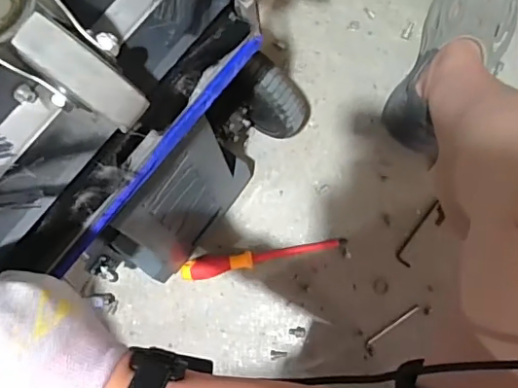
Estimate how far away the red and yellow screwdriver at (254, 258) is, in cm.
83.7
